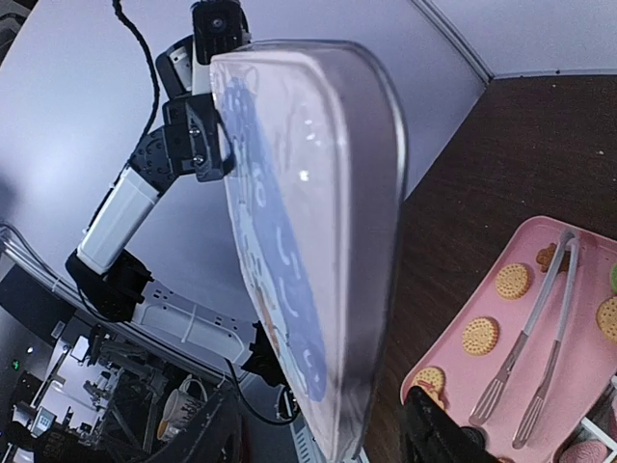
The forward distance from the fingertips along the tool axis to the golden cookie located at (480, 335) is 20 cm.
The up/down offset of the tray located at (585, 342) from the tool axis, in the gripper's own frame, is 11 cm down.
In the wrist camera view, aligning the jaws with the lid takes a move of 0 cm to the left and 8 cm up.
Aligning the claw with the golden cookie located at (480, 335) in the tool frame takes 20 cm to the right and 17 cm down.
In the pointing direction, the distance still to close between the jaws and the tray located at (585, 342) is 11 cm.
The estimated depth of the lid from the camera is 6 cm.
